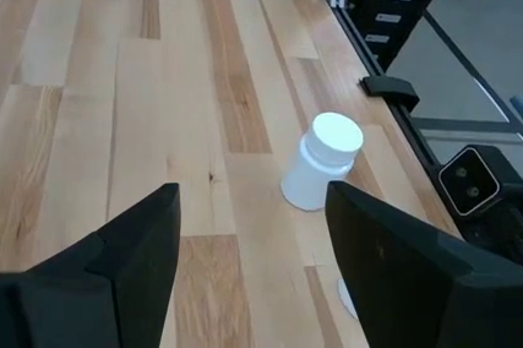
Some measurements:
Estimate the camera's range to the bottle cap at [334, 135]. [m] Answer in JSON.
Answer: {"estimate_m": 0.264}
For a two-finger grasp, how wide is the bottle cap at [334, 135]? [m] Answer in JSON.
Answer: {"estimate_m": 0.033}
